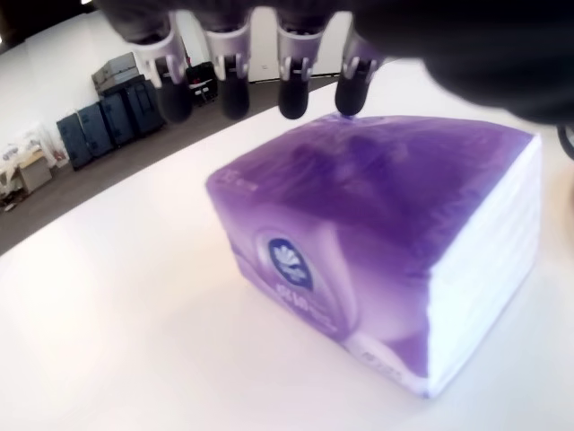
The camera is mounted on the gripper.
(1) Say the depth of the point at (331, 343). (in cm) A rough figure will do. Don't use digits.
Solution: Seventeen centimetres.
